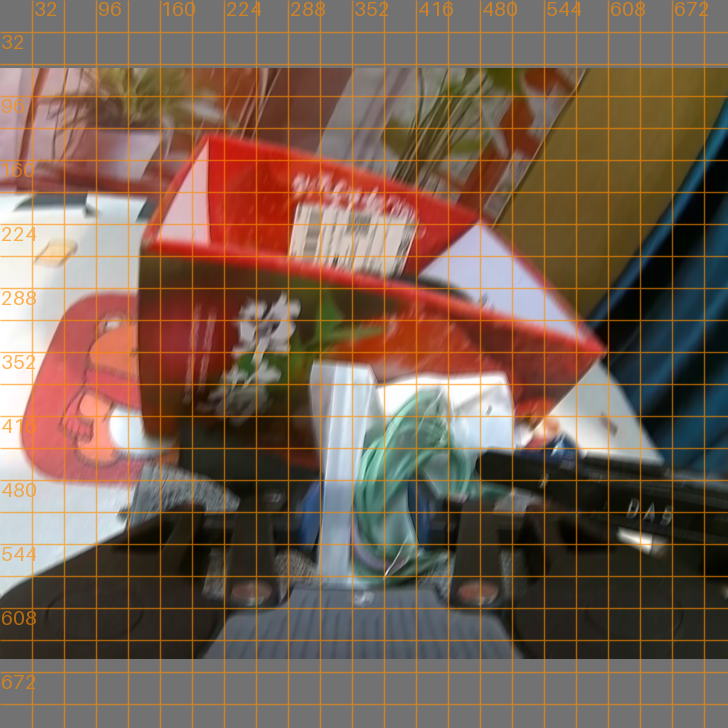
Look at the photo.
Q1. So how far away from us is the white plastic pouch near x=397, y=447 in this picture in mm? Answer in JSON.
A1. {"value_mm": 154}

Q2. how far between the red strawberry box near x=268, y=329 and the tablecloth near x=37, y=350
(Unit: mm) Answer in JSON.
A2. {"value_mm": 196}

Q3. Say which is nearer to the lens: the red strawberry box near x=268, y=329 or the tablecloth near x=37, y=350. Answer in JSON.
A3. {"value": "red strawberry box"}

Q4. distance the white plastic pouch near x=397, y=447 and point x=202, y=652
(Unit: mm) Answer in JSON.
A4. {"value_mm": 120}

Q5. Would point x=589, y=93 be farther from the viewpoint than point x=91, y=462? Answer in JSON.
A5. {"value": true}

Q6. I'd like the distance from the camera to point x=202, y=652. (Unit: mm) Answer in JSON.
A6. {"value_mm": 41}

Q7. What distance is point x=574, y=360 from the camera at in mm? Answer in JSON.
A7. {"value_mm": 249}

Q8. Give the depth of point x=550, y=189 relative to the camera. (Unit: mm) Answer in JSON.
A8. {"value_mm": 661}

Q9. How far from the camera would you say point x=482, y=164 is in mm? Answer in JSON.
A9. {"value_mm": 638}

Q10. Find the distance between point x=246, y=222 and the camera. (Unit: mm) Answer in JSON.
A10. {"value_mm": 346}

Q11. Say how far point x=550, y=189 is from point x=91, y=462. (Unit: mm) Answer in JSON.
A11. {"value_mm": 832}

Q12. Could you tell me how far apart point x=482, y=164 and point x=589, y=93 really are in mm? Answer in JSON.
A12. {"value_mm": 294}

